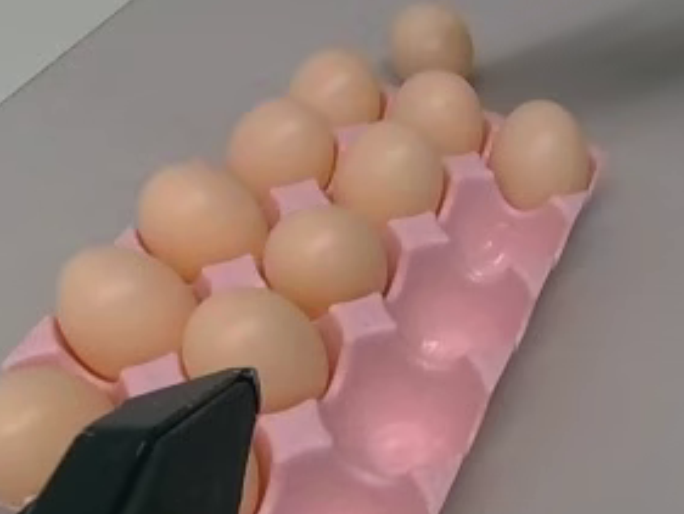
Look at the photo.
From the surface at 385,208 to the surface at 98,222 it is 11.8 centimetres.
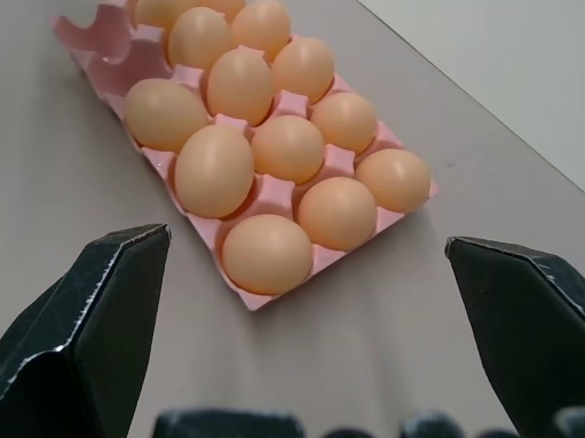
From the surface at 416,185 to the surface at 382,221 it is 2.7 centimetres.
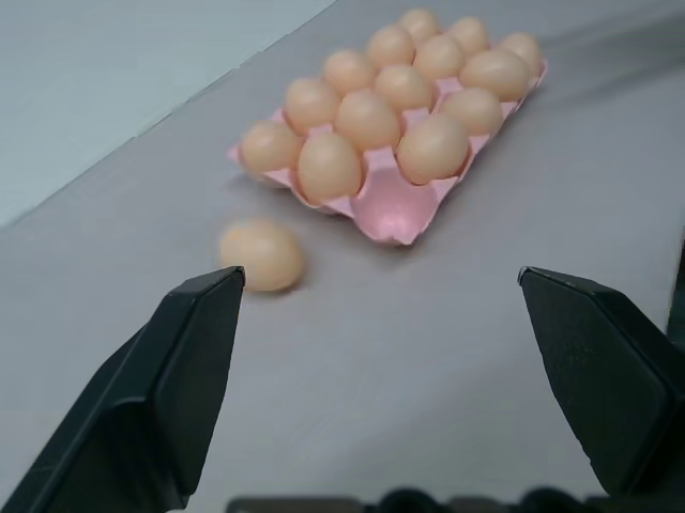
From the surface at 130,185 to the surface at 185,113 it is 9.1 centimetres.
